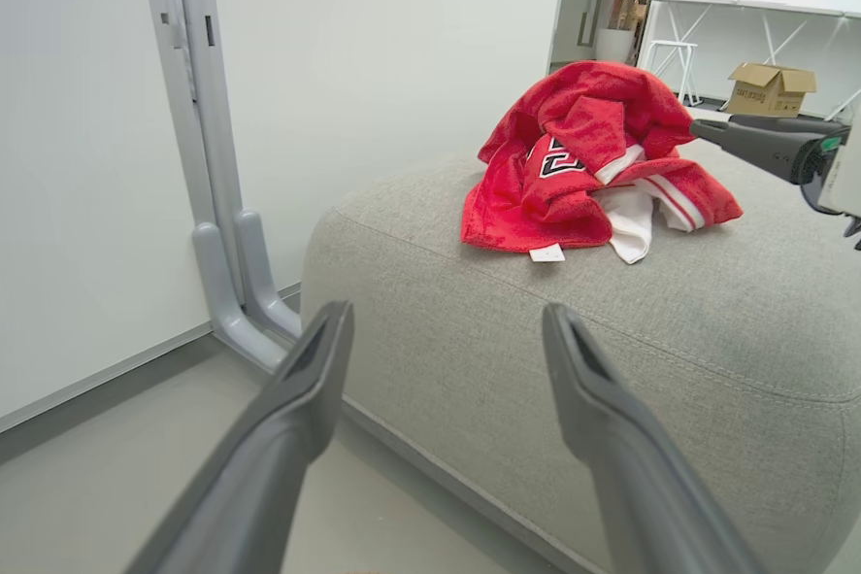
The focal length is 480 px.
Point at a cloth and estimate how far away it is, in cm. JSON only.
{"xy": [591, 130], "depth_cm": 39.6}
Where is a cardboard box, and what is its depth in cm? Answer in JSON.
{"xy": [772, 86], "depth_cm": 270.0}
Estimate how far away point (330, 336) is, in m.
0.092
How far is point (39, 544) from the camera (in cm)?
49.7
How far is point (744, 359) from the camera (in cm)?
32.5
